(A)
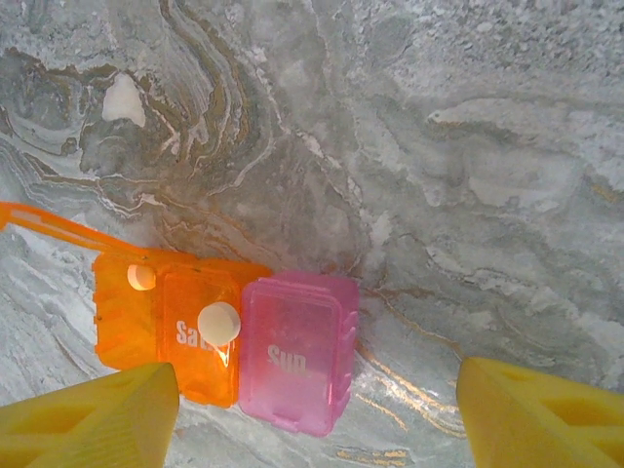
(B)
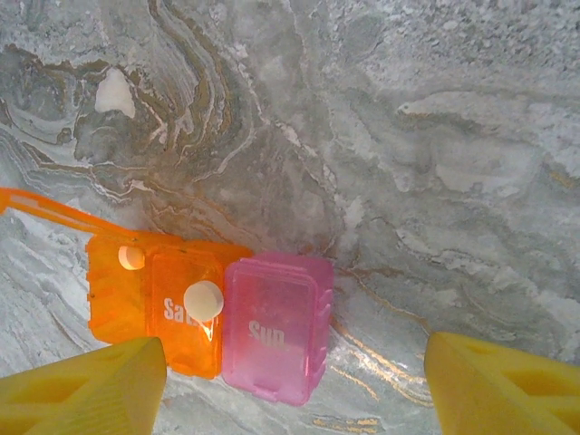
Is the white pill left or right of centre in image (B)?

left

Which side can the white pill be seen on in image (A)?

left

